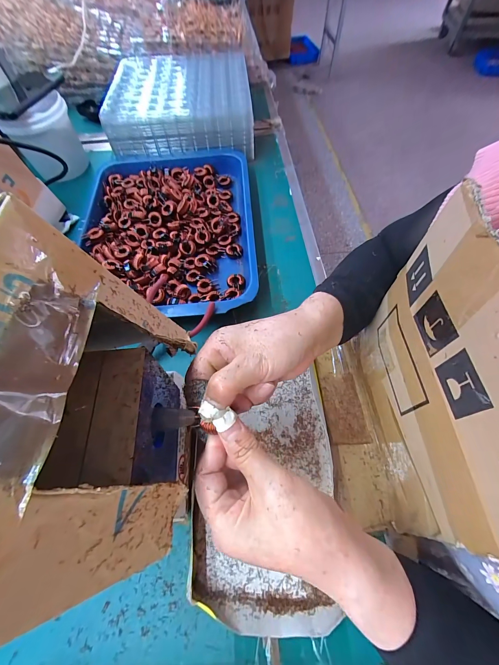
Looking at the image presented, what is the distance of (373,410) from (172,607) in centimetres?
28.1

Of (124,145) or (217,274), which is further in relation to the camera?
(124,145)

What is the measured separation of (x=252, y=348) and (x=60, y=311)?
0.126m

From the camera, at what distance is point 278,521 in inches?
6.60

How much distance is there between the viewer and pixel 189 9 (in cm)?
67.7

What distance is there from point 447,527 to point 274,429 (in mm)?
172

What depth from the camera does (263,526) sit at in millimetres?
171

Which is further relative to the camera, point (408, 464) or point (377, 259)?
point (377, 259)

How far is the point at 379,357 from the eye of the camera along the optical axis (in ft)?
0.957

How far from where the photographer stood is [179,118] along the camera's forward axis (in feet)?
1.669

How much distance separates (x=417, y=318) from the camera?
0.220 meters

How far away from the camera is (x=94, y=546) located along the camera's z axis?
12.9 cm

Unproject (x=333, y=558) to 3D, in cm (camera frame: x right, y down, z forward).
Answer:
(5.1, 13.6, 16.6)

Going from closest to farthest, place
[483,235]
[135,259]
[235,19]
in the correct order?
1. [483,235]
2. [135,259]
3. [235,19]

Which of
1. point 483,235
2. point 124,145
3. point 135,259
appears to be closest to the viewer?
point 483,235

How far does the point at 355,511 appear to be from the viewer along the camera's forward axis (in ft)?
0.934

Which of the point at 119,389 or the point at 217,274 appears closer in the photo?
the point at 119,389

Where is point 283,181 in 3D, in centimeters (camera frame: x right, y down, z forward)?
(6.7, -30.0, 54.5)

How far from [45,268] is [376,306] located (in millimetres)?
291

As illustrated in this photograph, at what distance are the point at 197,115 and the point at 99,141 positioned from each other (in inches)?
11.50

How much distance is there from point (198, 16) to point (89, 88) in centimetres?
32.7

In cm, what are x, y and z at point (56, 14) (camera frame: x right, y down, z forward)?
(-49.7, -81.9, 70.7)

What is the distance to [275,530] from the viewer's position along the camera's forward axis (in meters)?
0.168
